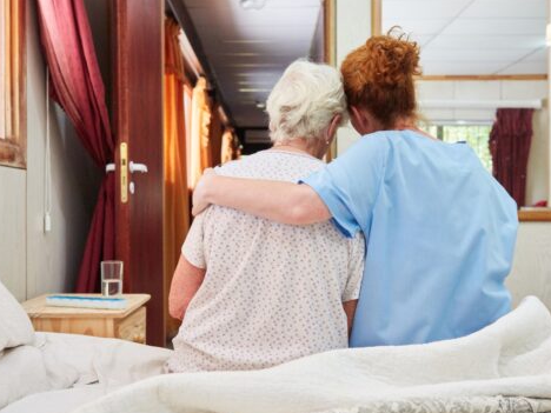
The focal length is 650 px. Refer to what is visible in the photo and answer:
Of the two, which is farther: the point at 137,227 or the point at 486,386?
the point at 137,227

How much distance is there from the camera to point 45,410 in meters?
1.23

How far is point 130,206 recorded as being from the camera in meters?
2.64

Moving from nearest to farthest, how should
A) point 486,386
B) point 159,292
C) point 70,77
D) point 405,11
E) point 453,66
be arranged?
point 486,386
point 70,77
point 159,292
point 405,11
point 453,66

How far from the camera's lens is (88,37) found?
258cm

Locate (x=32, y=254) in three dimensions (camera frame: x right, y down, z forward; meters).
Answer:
(-0.89, 0.18, 2.38)

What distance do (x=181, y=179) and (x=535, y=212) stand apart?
9.42 ft

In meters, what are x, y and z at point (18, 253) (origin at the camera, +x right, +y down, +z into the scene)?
(-0.89, 0.16, 2.26)

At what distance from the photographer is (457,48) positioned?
549 cm

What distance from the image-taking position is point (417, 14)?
4875 millimetres

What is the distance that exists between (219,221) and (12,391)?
0.53 metres

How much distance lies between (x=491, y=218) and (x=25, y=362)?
1033 millimetres

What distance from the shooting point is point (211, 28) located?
589cm

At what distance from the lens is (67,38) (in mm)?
2515

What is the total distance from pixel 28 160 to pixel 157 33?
1.26m

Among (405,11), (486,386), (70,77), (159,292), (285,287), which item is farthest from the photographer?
(405,11)

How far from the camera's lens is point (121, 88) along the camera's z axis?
2.58m

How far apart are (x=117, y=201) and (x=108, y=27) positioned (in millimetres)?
979

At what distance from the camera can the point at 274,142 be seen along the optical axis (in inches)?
57.8

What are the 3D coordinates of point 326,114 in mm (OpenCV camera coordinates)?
(113, -201, 1418)

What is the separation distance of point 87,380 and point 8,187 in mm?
949

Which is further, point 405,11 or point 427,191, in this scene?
point 405,11
